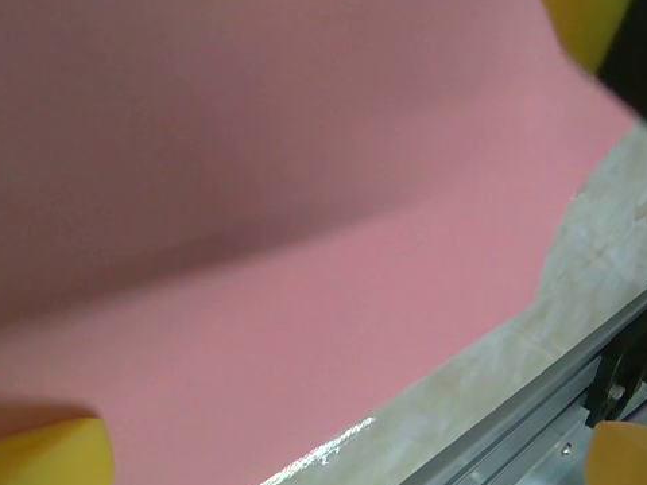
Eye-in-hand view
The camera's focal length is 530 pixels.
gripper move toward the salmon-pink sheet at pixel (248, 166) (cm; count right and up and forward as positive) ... -1.8, 4.4, 2.1
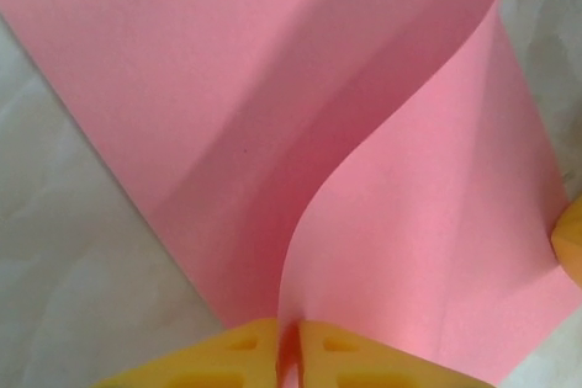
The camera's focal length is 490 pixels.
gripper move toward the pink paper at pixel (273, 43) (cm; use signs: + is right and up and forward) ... -0.4, 5.0, 3.2
